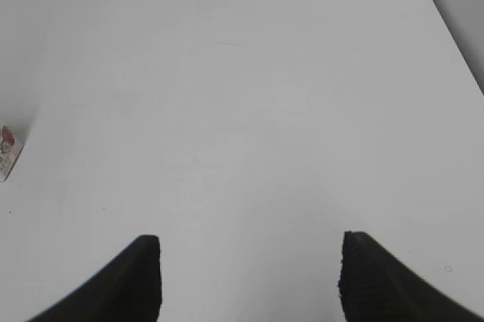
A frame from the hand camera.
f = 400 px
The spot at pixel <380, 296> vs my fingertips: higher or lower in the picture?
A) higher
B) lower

B

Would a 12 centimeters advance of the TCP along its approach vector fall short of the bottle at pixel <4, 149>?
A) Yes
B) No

A

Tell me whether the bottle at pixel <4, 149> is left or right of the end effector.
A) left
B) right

A

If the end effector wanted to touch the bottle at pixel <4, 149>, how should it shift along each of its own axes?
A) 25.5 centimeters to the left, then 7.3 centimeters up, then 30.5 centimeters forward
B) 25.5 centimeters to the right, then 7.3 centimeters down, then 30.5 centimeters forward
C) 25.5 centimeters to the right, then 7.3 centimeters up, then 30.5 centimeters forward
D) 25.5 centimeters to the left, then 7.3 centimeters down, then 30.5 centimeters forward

D

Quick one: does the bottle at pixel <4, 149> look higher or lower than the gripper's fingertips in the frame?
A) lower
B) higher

B

